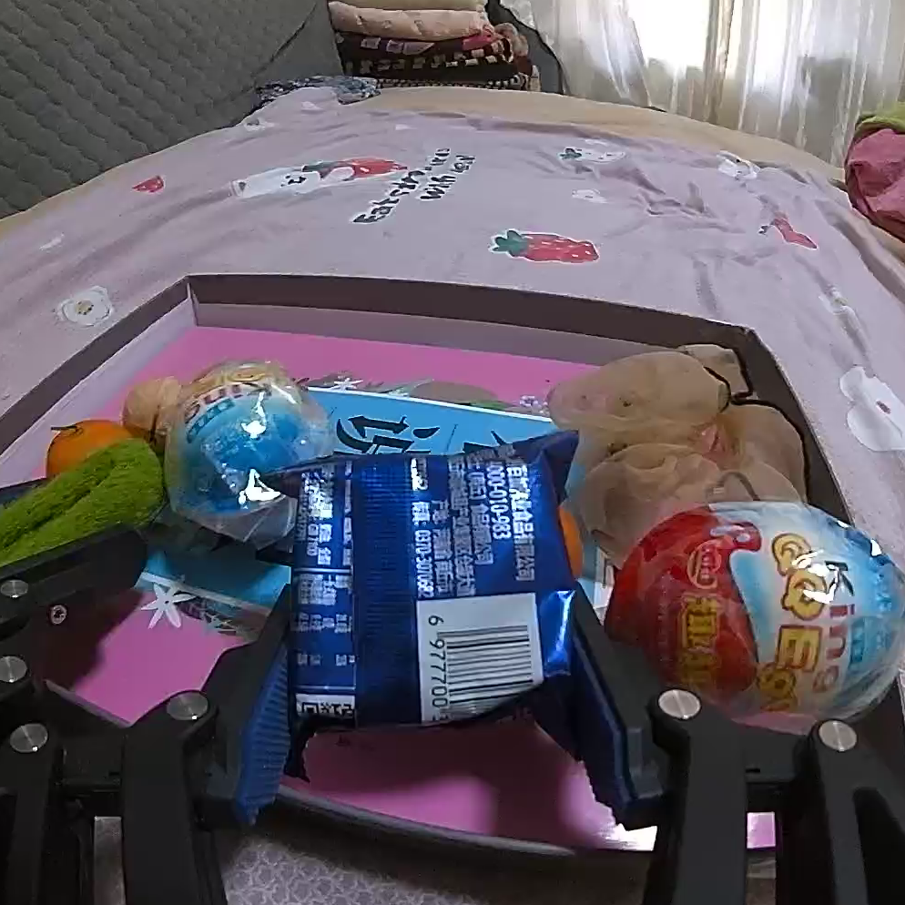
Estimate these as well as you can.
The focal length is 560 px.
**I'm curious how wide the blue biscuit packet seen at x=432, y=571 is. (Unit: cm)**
5.2

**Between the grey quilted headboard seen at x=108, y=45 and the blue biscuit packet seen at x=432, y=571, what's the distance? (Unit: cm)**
110.3

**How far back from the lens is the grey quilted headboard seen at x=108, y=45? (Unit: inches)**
26.2

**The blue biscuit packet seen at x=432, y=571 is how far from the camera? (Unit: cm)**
10.1

